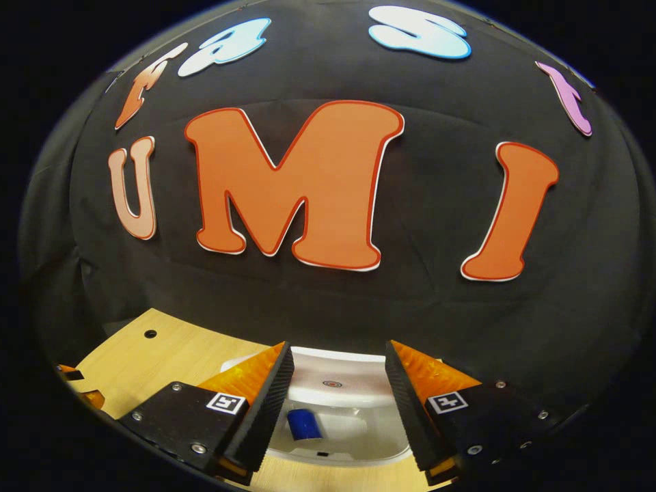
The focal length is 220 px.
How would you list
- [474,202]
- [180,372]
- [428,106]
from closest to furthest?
[428,106]
[474,202]
[180,372]

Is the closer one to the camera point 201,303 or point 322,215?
point 322,215

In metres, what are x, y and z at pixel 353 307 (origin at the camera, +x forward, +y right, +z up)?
(0.424, 0.051, -0.141)

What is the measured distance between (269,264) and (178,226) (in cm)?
23.0

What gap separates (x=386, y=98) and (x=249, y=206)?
0.286 meters

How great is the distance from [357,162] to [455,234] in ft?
0.670

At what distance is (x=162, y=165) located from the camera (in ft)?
1.056

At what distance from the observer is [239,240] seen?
0.378 metres

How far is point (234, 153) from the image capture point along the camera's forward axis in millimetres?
296

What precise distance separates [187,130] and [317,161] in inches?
10.27

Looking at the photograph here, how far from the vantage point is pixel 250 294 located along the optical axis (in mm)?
454

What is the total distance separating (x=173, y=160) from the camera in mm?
315

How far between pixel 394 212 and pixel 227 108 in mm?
335

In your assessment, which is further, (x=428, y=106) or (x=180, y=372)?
(x=180, y=372)

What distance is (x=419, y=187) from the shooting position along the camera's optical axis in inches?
11.52

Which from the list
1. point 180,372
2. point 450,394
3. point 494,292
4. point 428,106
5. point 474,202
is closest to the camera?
point 450,394

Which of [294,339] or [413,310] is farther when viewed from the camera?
[294,339]

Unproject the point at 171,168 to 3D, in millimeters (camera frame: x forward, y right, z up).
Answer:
(324, -311, 176)

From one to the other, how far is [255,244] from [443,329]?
18.22 inches

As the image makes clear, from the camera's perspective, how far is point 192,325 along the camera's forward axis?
62.1 centimetres

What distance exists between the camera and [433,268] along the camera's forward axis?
0.354m

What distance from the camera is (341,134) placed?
268 mm

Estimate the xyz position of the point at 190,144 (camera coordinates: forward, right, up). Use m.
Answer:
(0.296, -0.250, 0.209)
